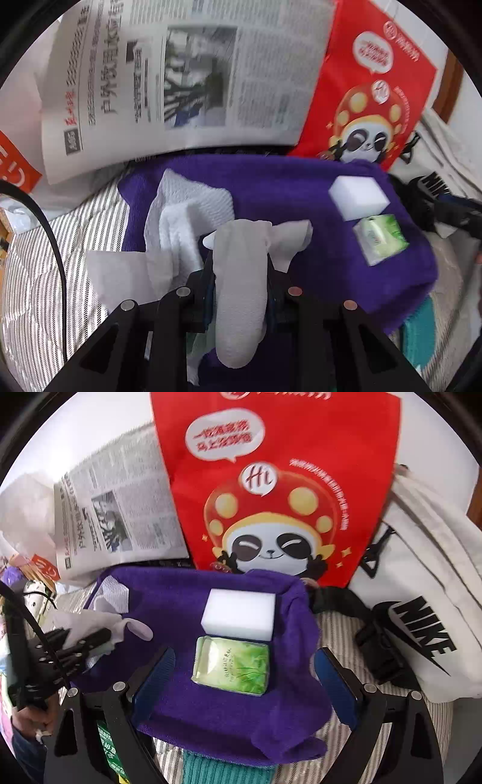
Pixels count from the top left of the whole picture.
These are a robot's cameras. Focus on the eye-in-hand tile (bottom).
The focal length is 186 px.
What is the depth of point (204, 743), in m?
0.137
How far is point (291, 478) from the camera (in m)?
0.141
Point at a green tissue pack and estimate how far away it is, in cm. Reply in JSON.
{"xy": [232, 669], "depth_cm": 17.6}
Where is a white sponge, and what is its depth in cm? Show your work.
Pixel: (240, 614)
Edge pixels: (203, 611), (274, 618)
Size in pixels = √((274 - 203)² + (618 - 611)²) = 71 px
Real size ≈ 8.1 cm
Distance = focal length · real size / size in pixels = 186 · 8.1 / 71 = 21.2 cm
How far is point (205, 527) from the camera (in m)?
0.207
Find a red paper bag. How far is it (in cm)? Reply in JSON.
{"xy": [277, 483], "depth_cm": 14.8}
